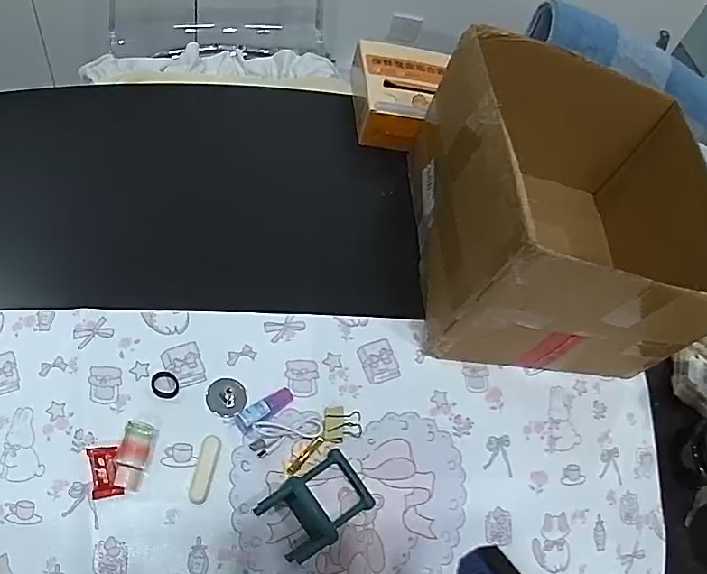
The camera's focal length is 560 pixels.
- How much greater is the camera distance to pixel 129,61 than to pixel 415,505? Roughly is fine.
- around 53 cm
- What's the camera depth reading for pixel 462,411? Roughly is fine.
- around 49 cm
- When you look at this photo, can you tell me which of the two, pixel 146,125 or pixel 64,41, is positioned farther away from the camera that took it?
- pixel 64,41
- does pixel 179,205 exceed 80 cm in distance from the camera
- no
